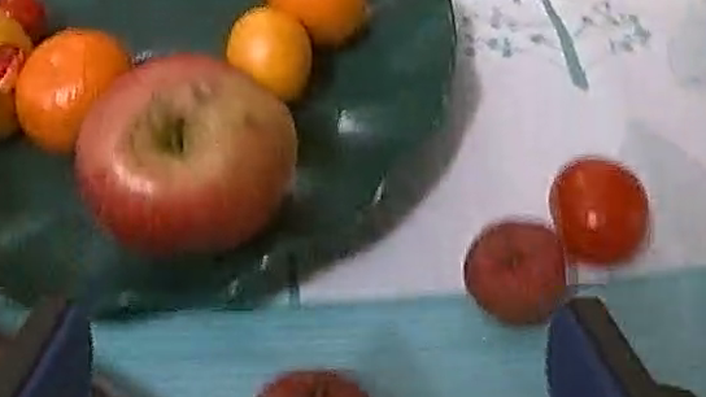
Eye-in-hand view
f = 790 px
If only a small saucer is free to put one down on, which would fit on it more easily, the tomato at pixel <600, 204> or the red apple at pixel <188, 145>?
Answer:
The tomato
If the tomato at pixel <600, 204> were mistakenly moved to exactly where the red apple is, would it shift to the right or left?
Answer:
Left
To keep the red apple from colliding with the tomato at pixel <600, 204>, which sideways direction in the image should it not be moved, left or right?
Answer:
Right
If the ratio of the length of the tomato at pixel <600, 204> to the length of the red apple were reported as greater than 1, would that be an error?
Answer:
Yes
